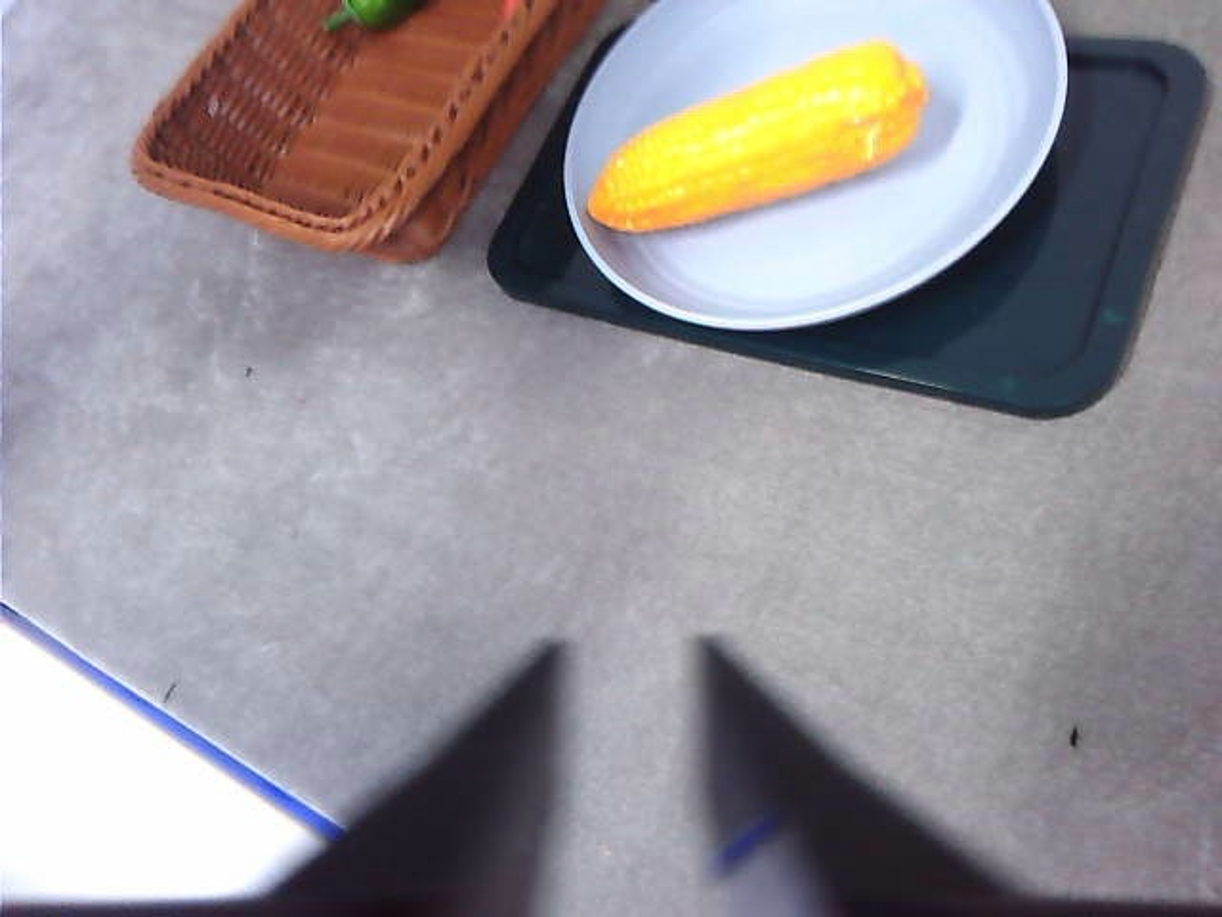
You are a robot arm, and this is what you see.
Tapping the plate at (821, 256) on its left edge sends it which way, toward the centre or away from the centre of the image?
away from the centre
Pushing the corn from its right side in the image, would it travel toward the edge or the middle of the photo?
the middle
